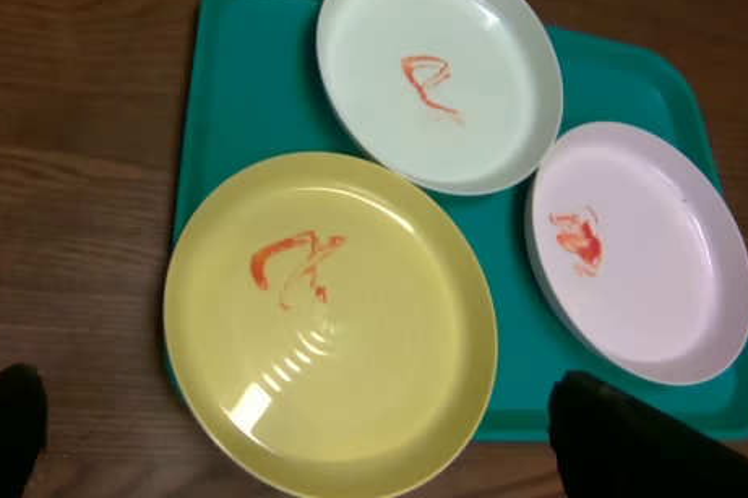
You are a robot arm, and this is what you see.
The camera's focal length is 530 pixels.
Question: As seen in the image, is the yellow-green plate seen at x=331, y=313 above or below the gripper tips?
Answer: above

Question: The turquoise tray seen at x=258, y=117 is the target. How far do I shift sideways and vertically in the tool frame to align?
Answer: 25 mm left, then 24 mm down

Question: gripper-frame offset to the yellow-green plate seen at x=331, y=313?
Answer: 19 mm right, then 111 mm down, then 167 mm forward

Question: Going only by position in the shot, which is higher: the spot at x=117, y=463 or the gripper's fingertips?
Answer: the gripper's fingertips

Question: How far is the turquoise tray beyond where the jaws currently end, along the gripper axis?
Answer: around 255 mm

